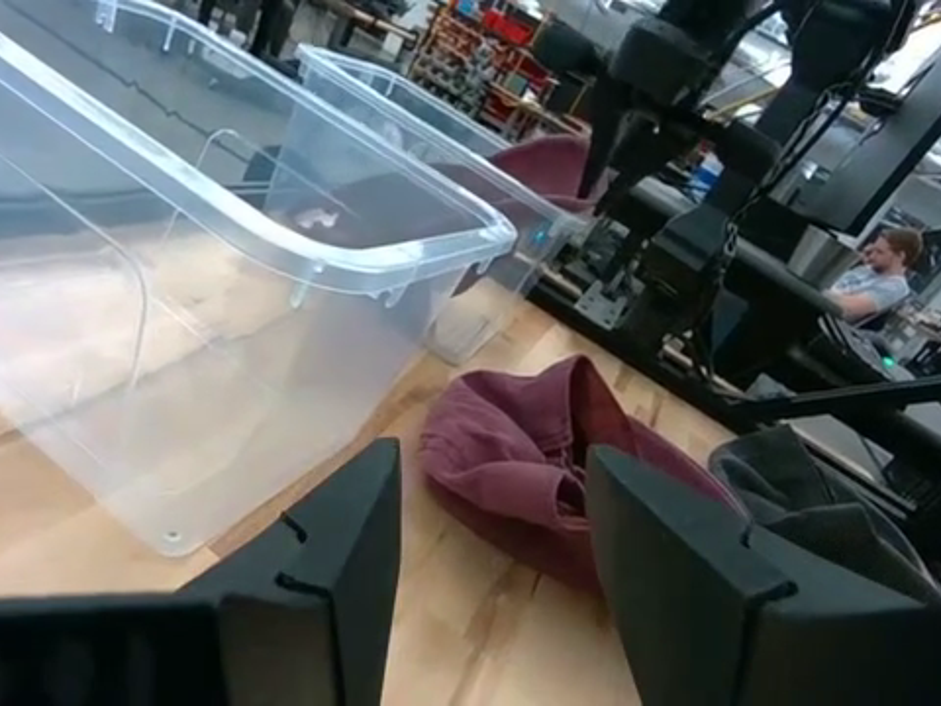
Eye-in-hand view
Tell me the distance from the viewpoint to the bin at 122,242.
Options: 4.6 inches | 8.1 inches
8.1 inches
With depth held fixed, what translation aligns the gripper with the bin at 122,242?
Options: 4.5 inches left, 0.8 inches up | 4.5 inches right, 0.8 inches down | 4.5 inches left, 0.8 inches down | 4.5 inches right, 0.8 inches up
4.5 inches left, 0.8 inches up
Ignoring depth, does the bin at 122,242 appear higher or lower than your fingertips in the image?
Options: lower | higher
higher
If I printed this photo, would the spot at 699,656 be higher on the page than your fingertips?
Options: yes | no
no
